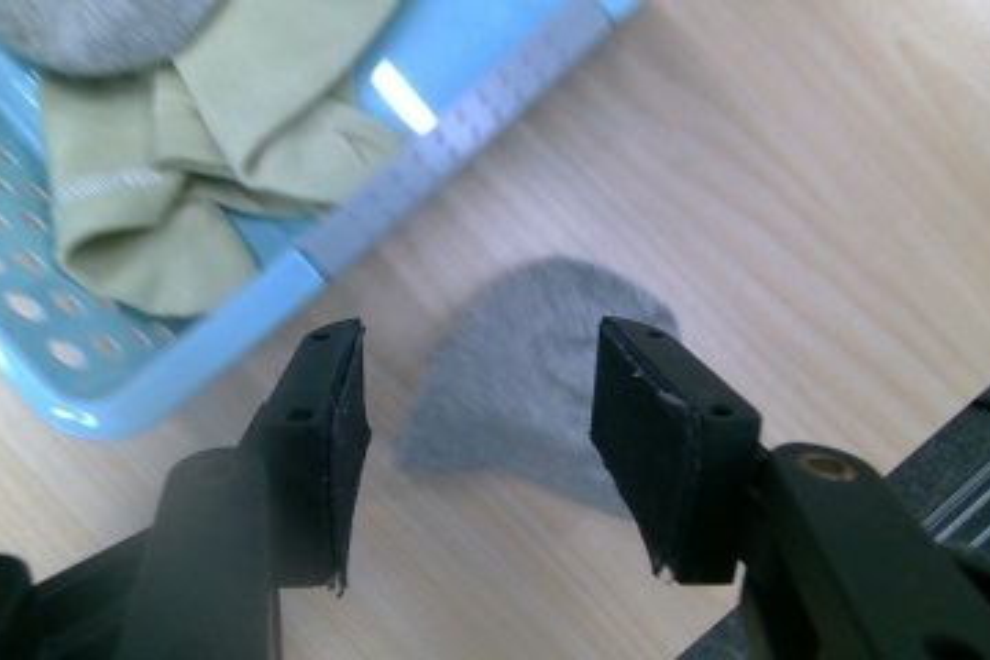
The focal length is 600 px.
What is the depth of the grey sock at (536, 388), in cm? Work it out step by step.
True size: about 7.8 cm
Endpoints: (514, 475), (571, 260)
Size in pixels = sqrt((571 - 514)^2 + (475 - 260)^2) = 222 px
Distance from the camera = focal length * true size / size in pixels = 600 * 7.8 / 222 = 21.1 cm
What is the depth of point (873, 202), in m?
0.203
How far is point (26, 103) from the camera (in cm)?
20.4
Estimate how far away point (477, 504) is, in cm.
21.2
